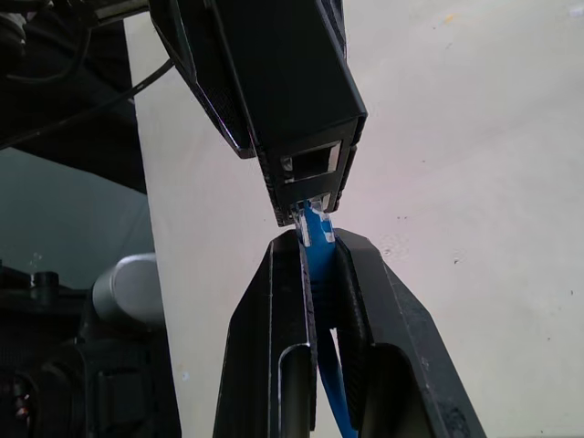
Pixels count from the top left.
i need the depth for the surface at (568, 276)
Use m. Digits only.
0.157
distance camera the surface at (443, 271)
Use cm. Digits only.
17.6
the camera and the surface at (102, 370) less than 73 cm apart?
Yes.
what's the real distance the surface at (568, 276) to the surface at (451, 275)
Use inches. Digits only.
1.9
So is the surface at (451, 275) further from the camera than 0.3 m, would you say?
No.
